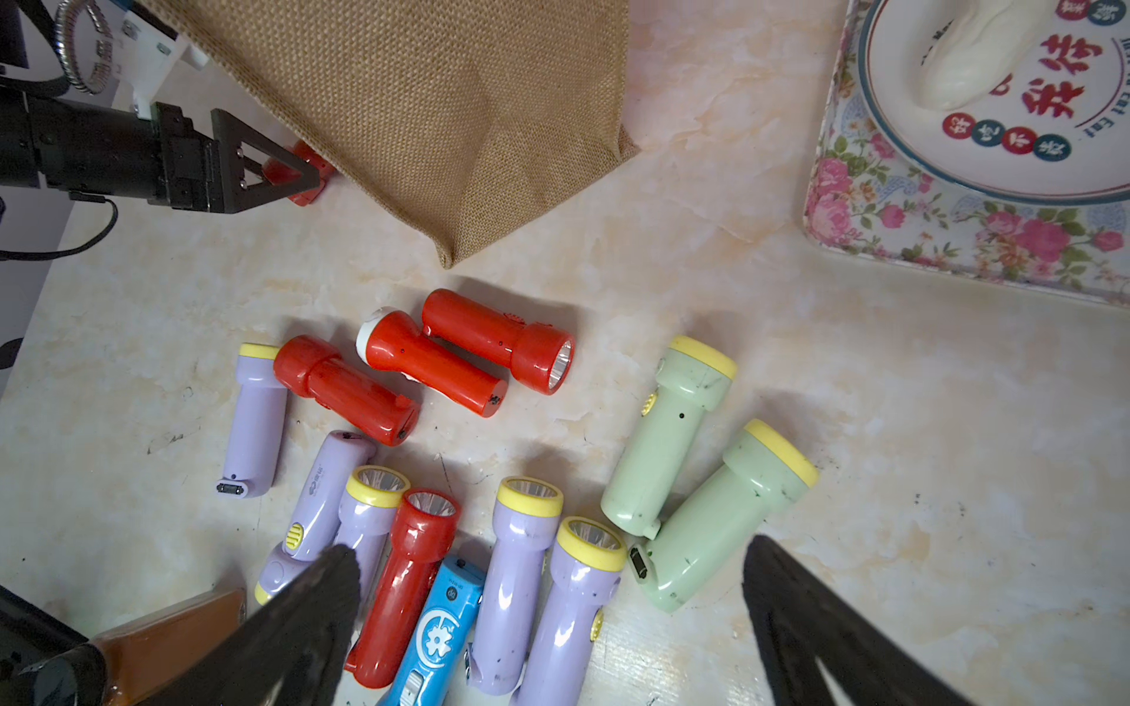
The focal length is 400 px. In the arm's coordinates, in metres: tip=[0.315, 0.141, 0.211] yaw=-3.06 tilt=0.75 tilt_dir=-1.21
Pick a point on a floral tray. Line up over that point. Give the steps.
Floral tray: at (880, 212)
Spot straight below the gripper: (617, 492)
Offset right in the picture: about 0.187 m
Offset up in the picture: about 0.177 m
Picture right, in the arm's axes = (cos(yaw), sin(yaw)) = (cos(-3.06), sin(-3.06)) = (-0.997, -0.082)
Picture up, in the arm's axes = (-sin(yaw), cos(yaw)) = (0.082, -0.997)
Move = offset right * picture right + offset up * picture up = 0.187 * (-0.997, -0.082) + 0.177 * (0.082, -0.997) = (-0.172, -0.192) m
Goal = tip + move = (0.315, 0.141) + (-0.172, -0.192) = (0.143, -0.051) m
Length of the move = sqrt((-0.172)^2 + (-0.192)^2) = 0.258 m
Already lined up (within 0.02 m)? 0.258 >= 0.02, so no
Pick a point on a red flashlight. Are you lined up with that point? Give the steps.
Red flashlight: at (421, 535)
Spot straight below the gripper: (617, 492)
Offset right in the picture: about -0.133 m
Offset up in the picture: about -0.030 m
Picture right, in the arm's axes = (cos(yaw), sin(yaw)) = (cos(-3.06), sin(-3.06)) = (-0.997, -0.082)
Picture up, in the arm's axes = (-sin(yaw), cos(yaw)) = (0.082, -0.997)
Move = offset right * picture right + offset up * picture up = -0.133 * (-0.997, -0.082) + (-0.030) * (0.082, -0.997) = (0.130, 0.041) m
Goal = tip + move = (0.315, 0.141) + (0.130, 0.041) = (0.445, 0.182) m
Length of the move = sqrt(0.130^2 + 0.041^2) = 0.136 m
Lined up (within 0.02 m)? 0.136 >= 0.02, so no
